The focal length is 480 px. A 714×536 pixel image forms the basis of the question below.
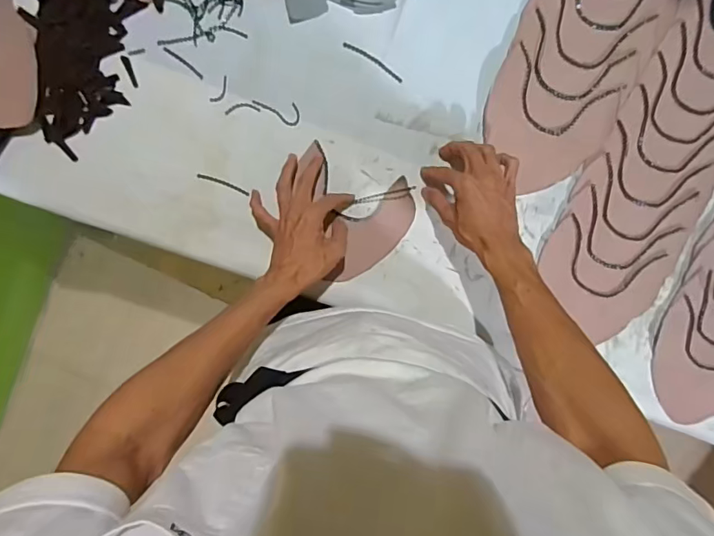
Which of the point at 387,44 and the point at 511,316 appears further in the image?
the point at 387,44

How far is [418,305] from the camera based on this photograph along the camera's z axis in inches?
25.72

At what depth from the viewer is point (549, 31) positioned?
0.597m

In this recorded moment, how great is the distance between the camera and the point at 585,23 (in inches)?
23.24

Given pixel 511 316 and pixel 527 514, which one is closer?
pixel 527 514

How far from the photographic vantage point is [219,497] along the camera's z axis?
0.265m

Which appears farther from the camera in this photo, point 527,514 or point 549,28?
point 549,28

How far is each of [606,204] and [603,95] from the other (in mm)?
138

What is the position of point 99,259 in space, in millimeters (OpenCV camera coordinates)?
(-805, -25, 1494)

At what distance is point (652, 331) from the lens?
65.6cm

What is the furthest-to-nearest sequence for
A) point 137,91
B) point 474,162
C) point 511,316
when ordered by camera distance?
point 137,91 > point 474,162 > point 511,316

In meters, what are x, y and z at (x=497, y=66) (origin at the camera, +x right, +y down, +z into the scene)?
(0.178, -0.255, 0.605)

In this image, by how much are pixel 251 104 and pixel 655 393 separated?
0.674 m

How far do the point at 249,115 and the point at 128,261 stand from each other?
1080 mm

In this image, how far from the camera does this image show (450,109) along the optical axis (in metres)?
0.616

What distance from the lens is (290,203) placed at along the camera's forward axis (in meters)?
0.583

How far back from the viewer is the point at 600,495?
0.288 m

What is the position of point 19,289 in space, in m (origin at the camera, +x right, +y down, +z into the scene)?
(-0.952, 0.061, 1.348)

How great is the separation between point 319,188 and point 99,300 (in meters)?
1.210

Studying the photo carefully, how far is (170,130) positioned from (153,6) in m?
0.151

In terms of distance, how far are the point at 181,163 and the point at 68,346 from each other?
3.861ft

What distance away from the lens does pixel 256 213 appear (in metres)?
0.616

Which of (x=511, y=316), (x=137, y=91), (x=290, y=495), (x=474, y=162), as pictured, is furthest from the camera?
(x=137, y=91)
